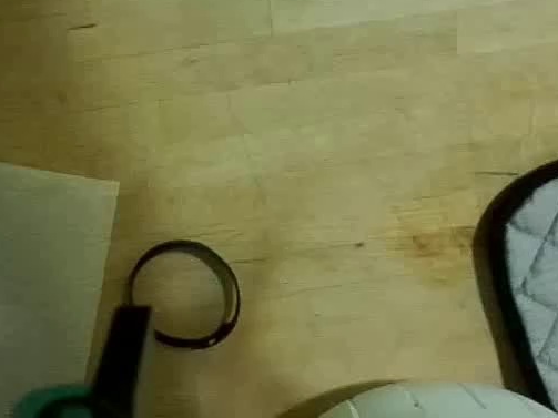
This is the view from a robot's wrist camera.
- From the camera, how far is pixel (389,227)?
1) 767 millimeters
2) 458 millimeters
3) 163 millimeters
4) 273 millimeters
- 2
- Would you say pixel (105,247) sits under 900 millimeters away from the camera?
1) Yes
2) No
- 1
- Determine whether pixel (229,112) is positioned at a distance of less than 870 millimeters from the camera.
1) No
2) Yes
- 2
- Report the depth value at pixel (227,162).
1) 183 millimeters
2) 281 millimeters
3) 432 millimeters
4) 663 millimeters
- 3
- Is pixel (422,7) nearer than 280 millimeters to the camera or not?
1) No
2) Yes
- 1
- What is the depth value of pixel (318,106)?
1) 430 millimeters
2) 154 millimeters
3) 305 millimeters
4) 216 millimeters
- 1
